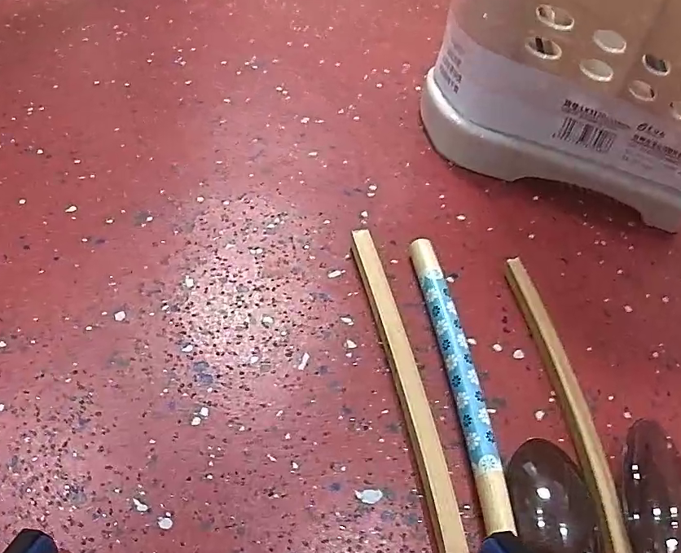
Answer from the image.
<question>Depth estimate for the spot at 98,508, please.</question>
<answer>10.2 centimeters.</answer>
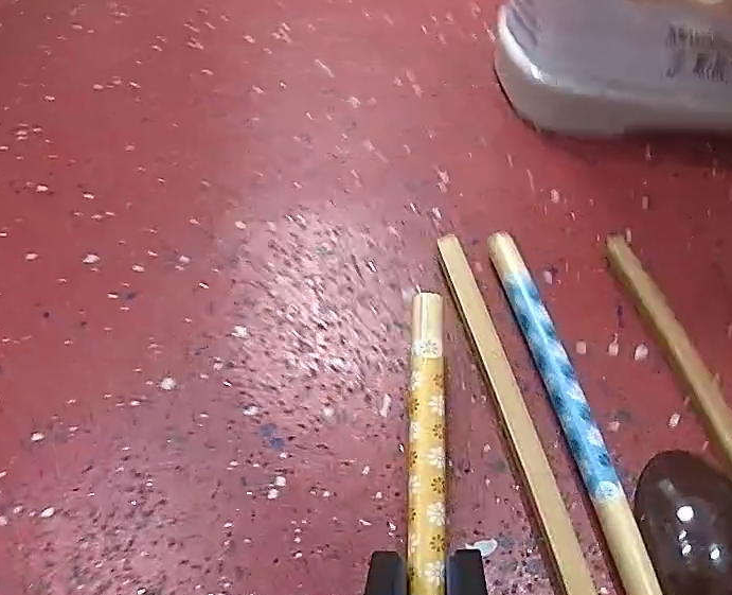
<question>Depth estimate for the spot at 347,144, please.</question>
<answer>22.4 centimeters.</answer>
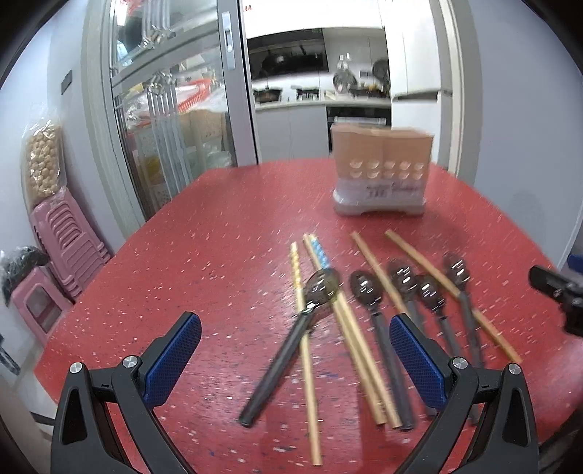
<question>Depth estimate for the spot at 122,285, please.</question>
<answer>25.0 centimeters.</answer>
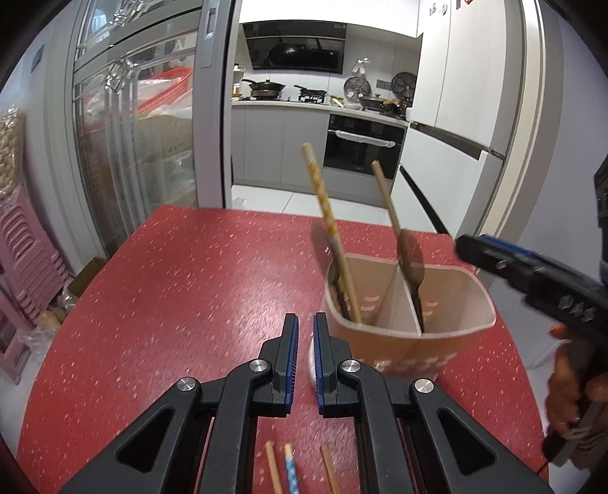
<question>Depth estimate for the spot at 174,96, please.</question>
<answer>49.6 centimeters.</answer>
